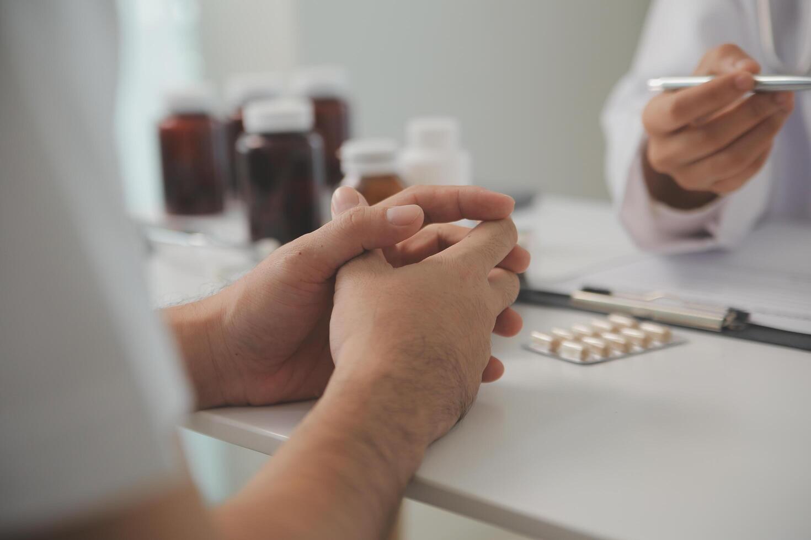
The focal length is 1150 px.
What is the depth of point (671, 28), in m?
0.811
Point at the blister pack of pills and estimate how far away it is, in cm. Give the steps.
Location: (603, 339)
Edge pixels: (526, 346), (684, 339)
Size in the image = √((684 − 526)² + (346 − 339)²) = 158 px
Actual size ≈ 8.3 cm
Depth = focal length × actual size ÷ size in the image = 1150 × 8.3 ÷ 158 = 60.4 cm
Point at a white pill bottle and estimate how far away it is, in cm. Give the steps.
Location: (434, 153)
Edge pixels: (414, 118), (452, 184)
Size in the image = √((452 − 414)² + (184 − 118)²) = 76 px
Actual size ≈ 5.3 cm
Depth = focal length × actual size ÷ size in the image = 1150 × 5.3 ÷ 76 = 80.2 cm
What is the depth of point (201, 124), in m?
0.958
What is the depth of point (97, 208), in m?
0.383
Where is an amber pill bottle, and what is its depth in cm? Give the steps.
Location: (281, 169)
Edge pixels: (279, 98), (284, 242)
Size in the image = √((284 − 279)² + (242 − 98)²) = 144 px
Actual size ≈ 10.2 cm
Depth = focal length × actual size ÷ size in the image = 1150 × 10.2 ÷ 144 = 81.5 cm
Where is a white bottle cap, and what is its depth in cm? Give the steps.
Location: (278, 115)
Edge pixels: (243, 117), (312, 114)
Size in the image = √((312 − 243)² + (117 − 114)²) = 69 px
Actual size ≈ 4.8 cm
Depth = focal length × actual size ÷ size in the image = 1150 × 4.8 ÷ 69 = 80.0 cm
